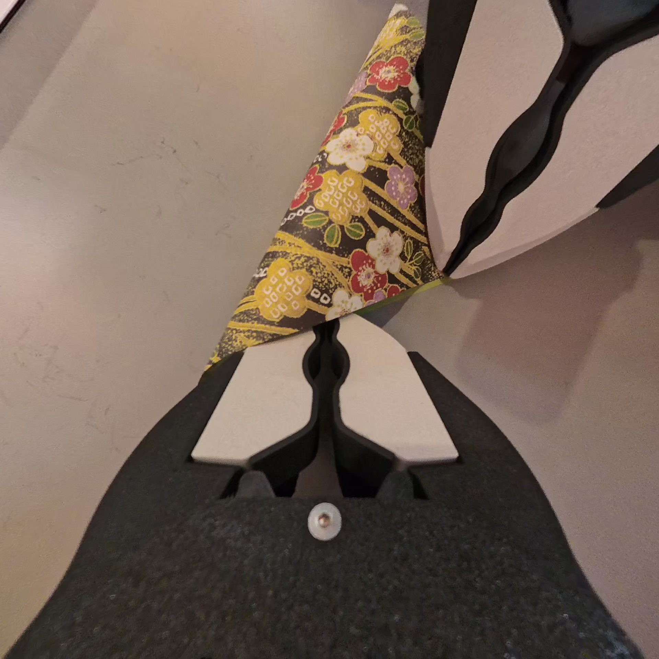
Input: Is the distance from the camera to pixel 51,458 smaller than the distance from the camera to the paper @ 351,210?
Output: no
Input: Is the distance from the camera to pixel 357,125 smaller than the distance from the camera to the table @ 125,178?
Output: yes
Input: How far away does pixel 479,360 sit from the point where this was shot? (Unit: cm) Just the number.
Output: 13.5
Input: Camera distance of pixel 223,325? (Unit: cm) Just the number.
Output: 15.2
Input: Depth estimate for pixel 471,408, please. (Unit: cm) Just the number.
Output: 7.5
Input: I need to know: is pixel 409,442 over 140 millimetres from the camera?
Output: no
